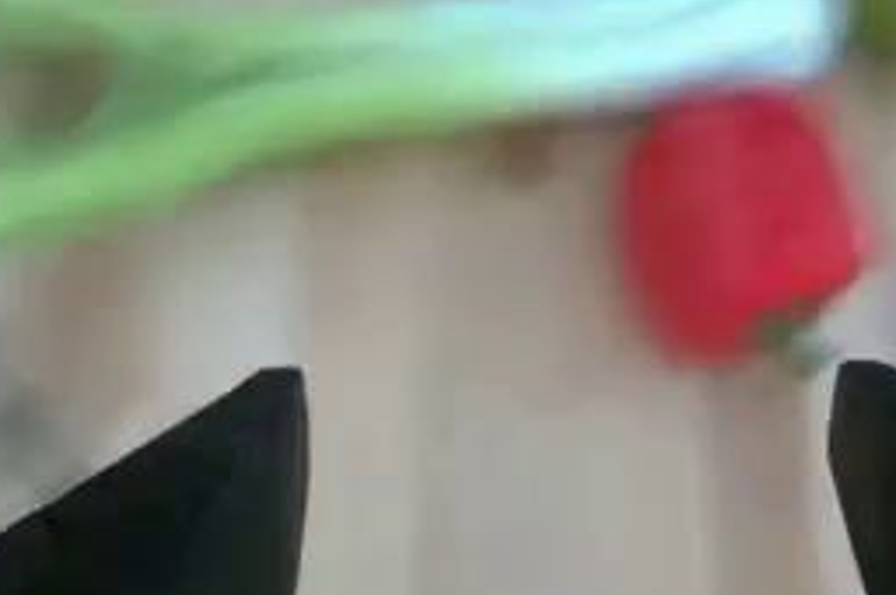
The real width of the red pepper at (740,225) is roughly 6.8 cm.
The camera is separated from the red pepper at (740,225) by 32.7 cm.
